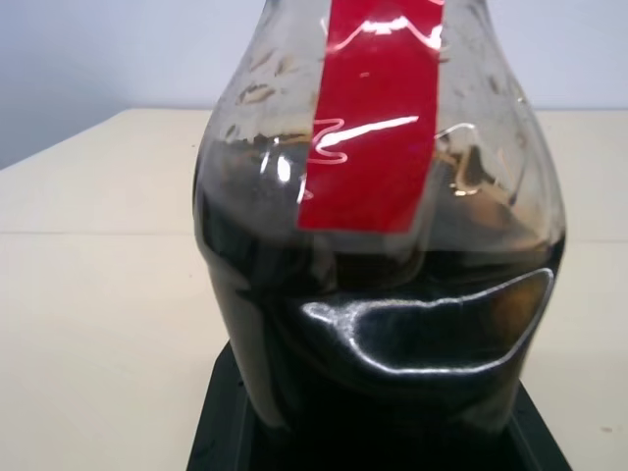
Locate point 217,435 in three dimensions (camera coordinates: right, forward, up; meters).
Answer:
(-0.016, 0.064, -0.033)

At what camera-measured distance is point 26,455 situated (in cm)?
13.7

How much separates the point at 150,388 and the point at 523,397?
5.66 inches

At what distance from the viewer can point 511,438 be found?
0.061 metres

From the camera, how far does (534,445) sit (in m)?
0.064

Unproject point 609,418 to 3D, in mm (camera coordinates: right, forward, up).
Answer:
(110, 144, -67)

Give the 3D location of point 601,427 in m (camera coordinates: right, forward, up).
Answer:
(0.105, 0.141, -0.069)

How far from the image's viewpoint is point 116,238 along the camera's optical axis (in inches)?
10.72

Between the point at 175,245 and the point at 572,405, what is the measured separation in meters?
0.231

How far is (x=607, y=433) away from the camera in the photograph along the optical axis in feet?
0.456

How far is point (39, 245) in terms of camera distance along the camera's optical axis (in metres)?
0.268

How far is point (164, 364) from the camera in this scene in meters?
0.172

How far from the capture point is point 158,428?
14.5 cm

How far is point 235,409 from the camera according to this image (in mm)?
63

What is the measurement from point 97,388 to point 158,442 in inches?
1.66
